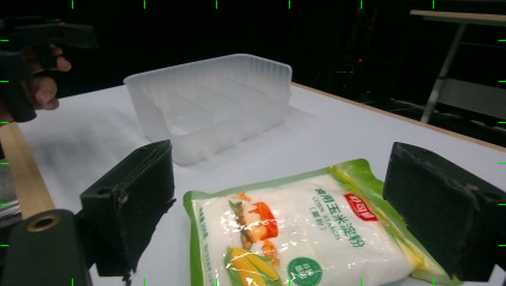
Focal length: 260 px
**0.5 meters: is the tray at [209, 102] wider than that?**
no

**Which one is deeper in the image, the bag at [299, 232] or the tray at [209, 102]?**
tray

